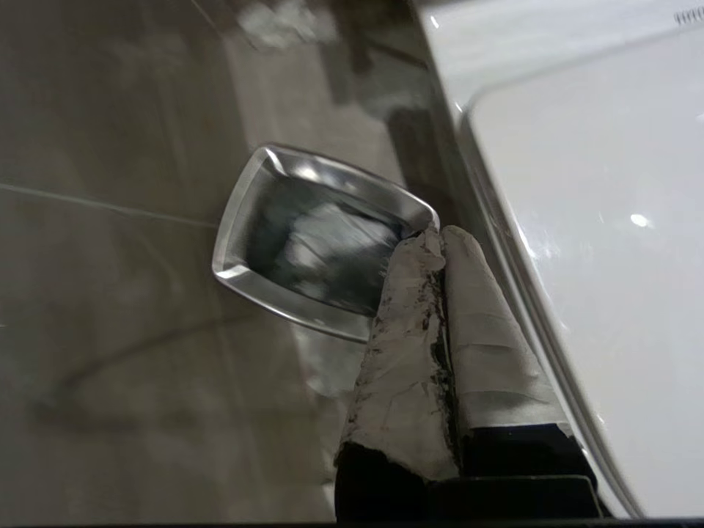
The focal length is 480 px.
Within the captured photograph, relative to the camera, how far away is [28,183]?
349 mm

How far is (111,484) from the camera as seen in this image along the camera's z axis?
341 millimetres

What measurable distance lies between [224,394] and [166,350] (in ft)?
0.373

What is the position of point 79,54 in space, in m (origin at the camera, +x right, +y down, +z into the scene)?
(-0.245, -0.190, 0.453)

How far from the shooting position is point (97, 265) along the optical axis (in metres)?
0.396

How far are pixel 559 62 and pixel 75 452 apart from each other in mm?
444

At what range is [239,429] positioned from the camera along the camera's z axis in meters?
0.559

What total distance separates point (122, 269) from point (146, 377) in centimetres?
9.5

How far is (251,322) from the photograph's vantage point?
0.699 metres

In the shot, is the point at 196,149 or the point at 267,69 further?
the point at 267,69

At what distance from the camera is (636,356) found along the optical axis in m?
0.343

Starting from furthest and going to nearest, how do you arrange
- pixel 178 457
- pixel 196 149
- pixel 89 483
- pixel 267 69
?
pixel 267 69 → pixel 196 149 → pixel 178 457 → pixel 89 483

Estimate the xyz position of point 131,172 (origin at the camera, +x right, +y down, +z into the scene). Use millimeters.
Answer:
(-215, -90, 490)

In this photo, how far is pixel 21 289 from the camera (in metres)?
0.316

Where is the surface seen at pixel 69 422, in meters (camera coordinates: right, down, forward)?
(-0.181, 0.103, 0.321)

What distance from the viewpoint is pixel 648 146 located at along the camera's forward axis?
13.77 inches

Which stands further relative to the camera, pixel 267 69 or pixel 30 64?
pixel 267 69

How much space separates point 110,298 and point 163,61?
377 mm

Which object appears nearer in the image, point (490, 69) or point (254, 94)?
point (490, 69)

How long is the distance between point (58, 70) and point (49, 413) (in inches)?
11.01

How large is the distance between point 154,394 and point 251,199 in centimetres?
24.4

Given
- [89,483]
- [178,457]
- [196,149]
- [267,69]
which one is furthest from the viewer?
[267,69]

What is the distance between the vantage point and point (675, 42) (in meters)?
0.351
